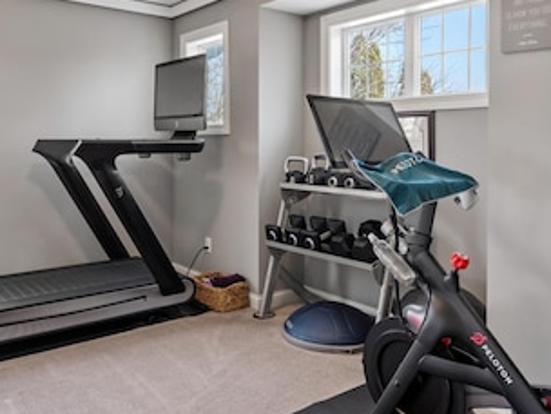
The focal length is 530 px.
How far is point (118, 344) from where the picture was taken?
11.7ft

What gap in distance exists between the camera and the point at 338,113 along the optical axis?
120 inches

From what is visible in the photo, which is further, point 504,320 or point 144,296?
point 144,296

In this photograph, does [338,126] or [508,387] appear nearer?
[508,387]

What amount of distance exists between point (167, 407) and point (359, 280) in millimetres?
1842

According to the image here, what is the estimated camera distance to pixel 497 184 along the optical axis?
2672 millimetres

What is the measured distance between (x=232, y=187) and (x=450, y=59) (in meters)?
1.99

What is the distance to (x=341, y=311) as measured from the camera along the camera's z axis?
3719 millimetres

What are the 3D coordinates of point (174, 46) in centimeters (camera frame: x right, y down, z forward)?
(-100, -160, 510)

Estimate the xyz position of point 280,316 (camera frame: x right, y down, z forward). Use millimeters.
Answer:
(24, 797, 4107)

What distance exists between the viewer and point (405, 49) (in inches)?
145

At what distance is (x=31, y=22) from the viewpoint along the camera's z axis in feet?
14.0

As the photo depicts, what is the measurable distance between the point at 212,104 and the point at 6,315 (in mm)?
2379

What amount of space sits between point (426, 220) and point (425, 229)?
38 mm

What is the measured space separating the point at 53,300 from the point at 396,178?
256 cm

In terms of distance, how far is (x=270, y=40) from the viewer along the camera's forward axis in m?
4.14

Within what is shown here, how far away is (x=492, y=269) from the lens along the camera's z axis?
2744 millimetres

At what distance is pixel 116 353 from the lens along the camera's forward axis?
11.2 feet

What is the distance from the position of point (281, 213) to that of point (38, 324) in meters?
1.80

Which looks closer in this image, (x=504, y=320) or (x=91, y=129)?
(x=504, y=320)

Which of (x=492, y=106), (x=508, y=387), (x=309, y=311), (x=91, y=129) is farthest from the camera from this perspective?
(x=91, y=129)

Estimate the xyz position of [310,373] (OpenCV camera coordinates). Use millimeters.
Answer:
(192, 923, 3165)

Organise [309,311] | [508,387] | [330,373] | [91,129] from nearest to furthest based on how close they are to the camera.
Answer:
[508,387], [330,373], [309,311], [91,129]
